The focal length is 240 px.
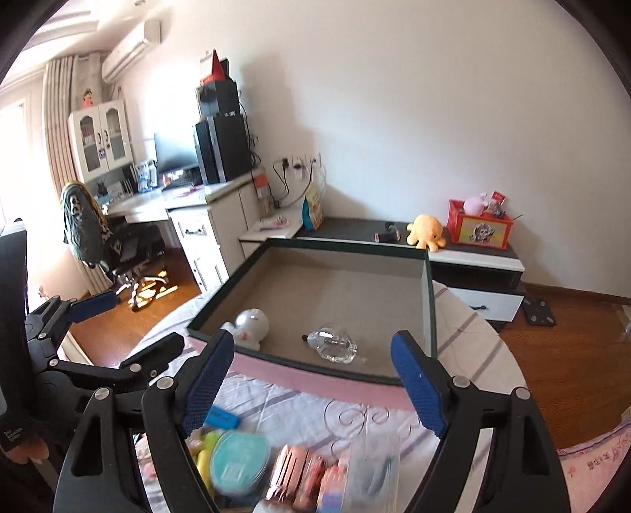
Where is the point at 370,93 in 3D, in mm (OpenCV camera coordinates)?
(307, -908, 980)

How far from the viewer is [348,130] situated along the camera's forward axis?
1130 millimetres

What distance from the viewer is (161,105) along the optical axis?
132.7cm

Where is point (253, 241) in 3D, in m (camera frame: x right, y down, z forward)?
(-0.299, -0.153, 1.243)

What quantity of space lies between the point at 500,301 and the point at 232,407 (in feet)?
4.059

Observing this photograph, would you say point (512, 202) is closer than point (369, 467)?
No

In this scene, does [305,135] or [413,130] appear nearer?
[413,130]

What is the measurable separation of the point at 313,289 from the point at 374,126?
1.091 metres

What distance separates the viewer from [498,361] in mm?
220

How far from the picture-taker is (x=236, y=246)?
1.256 meters

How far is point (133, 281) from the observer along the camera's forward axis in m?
1.562

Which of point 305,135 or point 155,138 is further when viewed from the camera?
point 155,138

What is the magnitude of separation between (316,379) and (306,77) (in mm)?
1403

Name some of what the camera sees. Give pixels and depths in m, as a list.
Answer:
- teal round case [239,460]: 0.154 m
- yellow plush octopus [428,231]: 1.001 m

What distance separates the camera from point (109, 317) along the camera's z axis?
1.470m

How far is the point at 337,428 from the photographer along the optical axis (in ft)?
0.665

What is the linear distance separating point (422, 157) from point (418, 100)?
0.316 m

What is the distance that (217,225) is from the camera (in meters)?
1.101
